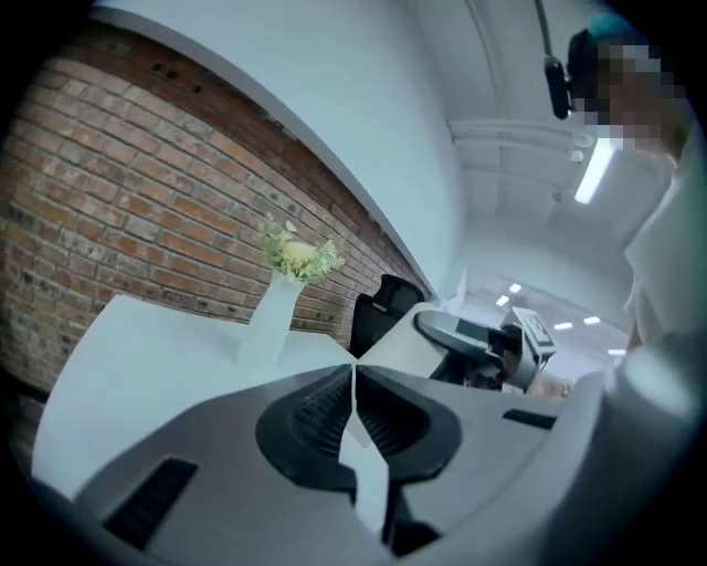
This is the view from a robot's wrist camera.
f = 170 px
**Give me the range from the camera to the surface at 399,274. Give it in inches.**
~58.3 in

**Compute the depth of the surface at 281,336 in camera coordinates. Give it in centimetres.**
~34.8 cm

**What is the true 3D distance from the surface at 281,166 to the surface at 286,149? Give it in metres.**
~0.072 m

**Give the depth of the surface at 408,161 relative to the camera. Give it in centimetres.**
~85.3 cm

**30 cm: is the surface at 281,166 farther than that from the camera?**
yes

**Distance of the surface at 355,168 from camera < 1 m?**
yes

